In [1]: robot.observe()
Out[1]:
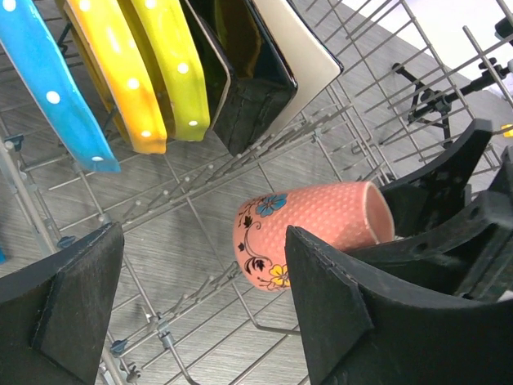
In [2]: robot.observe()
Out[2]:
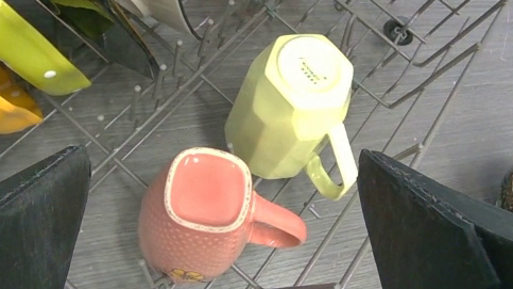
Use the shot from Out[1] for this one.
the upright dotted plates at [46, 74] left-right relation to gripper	Left
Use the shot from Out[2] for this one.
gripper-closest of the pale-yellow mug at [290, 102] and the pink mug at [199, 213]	The pink mug
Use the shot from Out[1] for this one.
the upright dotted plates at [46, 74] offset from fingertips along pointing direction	9.1 centimetres
